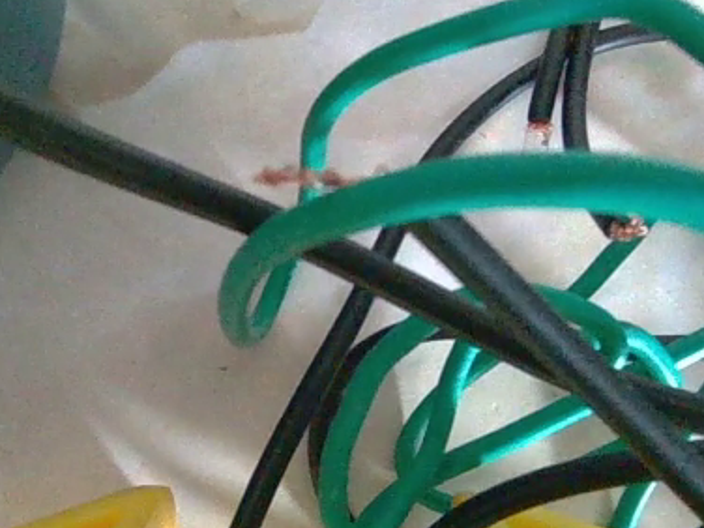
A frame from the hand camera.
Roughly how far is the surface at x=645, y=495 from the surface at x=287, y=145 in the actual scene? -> 0.067 m
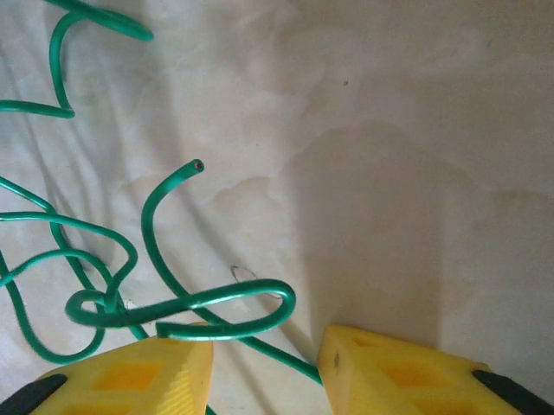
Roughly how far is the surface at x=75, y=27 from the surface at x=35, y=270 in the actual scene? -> 0.102 m
